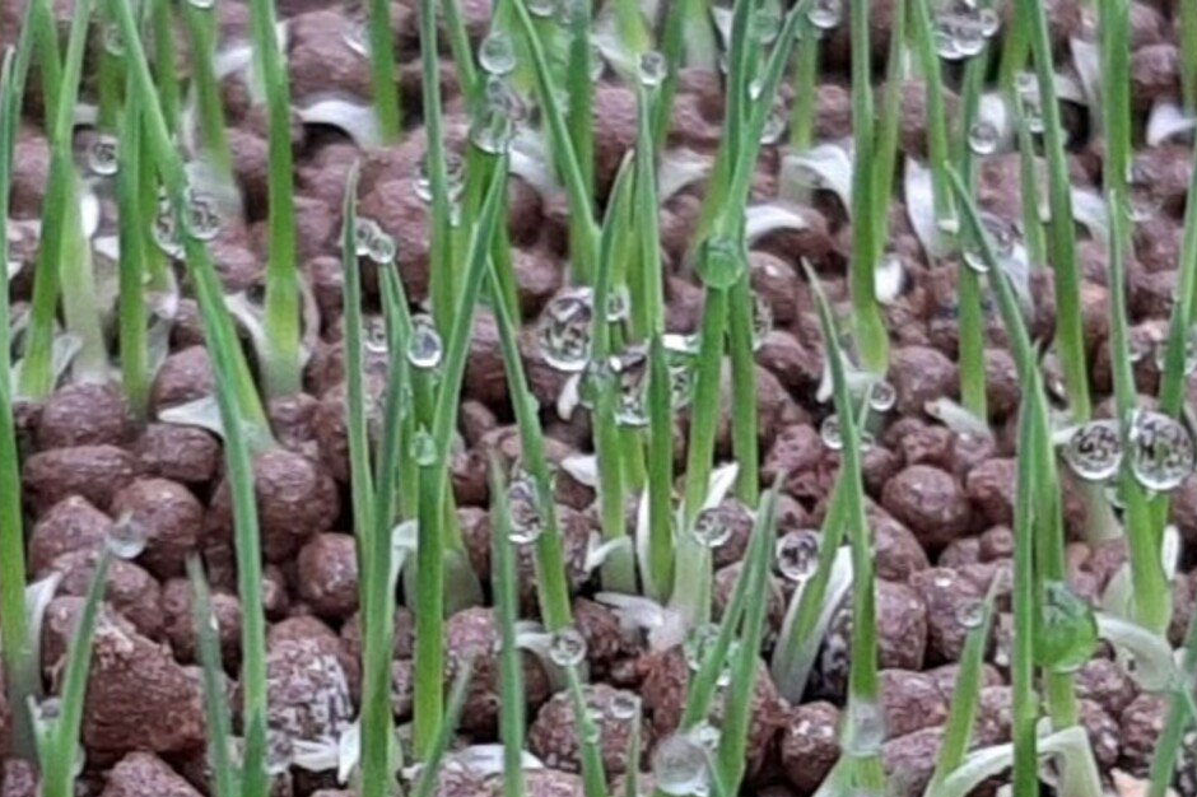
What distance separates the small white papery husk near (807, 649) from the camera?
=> 18.0 centimeters
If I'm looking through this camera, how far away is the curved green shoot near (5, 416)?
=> 17.2 centimeters
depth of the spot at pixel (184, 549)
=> 18.5 centimeters
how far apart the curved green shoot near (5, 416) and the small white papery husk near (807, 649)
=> 3.6 centimeters
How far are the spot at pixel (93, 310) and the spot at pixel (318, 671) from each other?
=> 2.7 centimeters
